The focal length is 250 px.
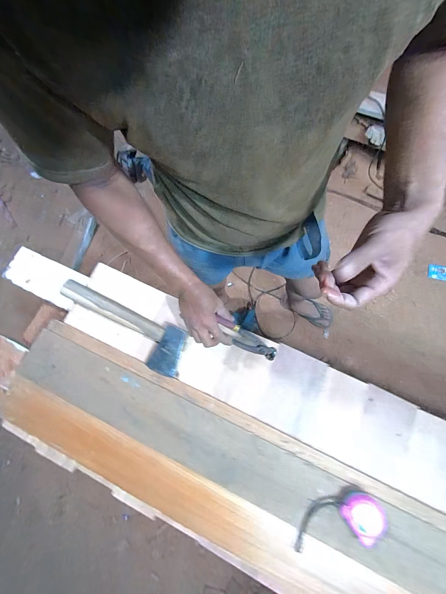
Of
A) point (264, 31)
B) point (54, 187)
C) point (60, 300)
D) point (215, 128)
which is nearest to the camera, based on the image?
point (264, 31)

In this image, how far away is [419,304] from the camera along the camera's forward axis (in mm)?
1420

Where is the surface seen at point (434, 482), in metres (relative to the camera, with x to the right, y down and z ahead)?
(0.439, 0.384, 0.520)

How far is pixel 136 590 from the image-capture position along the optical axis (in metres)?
1.257

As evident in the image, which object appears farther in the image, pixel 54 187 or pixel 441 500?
pixel 54 187

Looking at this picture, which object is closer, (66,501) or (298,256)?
(298,256)

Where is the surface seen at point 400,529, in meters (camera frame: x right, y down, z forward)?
(0.340, 0.447, 0.481)

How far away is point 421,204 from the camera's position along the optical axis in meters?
0.278

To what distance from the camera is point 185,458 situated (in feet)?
1.715

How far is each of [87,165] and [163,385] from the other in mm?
452

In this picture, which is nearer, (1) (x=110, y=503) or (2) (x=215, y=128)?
(2) (x=215, y=128)

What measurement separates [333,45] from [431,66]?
0.225 m

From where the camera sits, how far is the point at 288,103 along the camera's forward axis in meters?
0.211

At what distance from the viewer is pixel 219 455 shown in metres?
0.523

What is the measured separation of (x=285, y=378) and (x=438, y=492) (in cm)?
37.0

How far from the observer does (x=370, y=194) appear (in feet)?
4.625

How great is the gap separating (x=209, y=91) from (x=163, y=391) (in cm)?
54.6

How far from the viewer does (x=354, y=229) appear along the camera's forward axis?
1.485 metres

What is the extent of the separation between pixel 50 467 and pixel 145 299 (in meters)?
1.579

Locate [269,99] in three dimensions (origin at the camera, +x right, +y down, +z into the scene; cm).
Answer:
(3.8, -16.3, 20.7)

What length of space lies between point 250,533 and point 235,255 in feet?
1.833

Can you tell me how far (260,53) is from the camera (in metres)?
0.179

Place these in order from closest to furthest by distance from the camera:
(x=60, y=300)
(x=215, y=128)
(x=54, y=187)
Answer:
(x=215, y=128), (x=60, y=300), (x=54, y=187)
